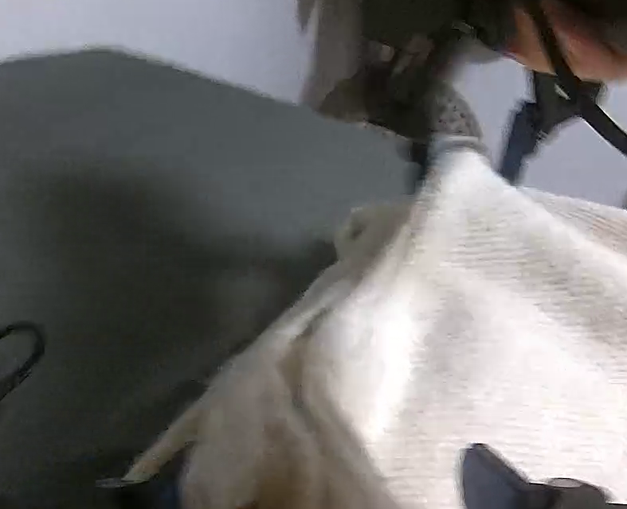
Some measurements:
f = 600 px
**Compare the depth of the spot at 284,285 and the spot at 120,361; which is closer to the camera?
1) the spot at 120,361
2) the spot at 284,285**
1

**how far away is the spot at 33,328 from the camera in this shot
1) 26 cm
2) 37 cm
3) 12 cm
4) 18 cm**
1

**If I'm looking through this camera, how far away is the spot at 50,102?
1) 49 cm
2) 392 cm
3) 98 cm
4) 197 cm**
1

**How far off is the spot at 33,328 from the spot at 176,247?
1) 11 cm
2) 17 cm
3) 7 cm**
1

